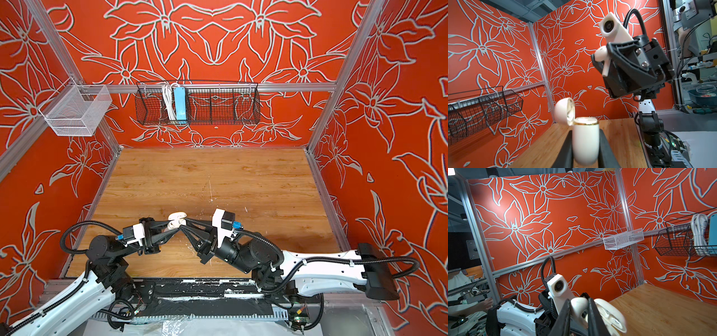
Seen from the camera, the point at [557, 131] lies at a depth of 764 millimetres.
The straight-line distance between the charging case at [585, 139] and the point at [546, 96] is 960 millimetres.
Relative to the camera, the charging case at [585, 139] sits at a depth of 68 millimetres.
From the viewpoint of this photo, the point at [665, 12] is 568 millimetres away.
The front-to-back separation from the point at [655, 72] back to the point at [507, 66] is 525 millimetres.
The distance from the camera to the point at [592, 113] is 856 millimetres.
